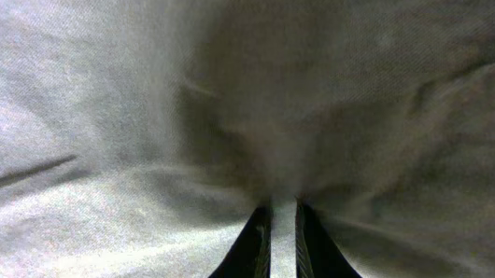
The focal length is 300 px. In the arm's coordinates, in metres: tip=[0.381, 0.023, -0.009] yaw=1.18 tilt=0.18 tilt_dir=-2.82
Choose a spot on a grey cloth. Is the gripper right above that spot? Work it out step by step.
Grey cloth: pixel (216, 82)
Going straight down, the gripper lands at: (281, 228)
Offset right in the image ≈ -0.019 m
Offset up in the image ≈ 0.046 m
Image right, in the arm's axes = (cos(yaw), sin(yaw)) = (cos(1.18), sin(1.18)) = (0.381, 0.925)
Image up, in the arm's axes = (-sin(yaw), cos(yaw)) = (-0.925, 0.381)
Move = offset right × image right + offset up × image up = -0.019 × (0.381, 0.925) + 0.046 × (-0.925, 0.381) = (-0.050, 0.000) m
New position = tip + move = (0.381, 0.023) + (-0.050, 0.000) = (0.331, 0.023) m
Distance to move = √((-0.050)² + 0.000²) = 0.050 m
Lined up (within 0.02 m)? 0.050 ≥ 0.02, so no
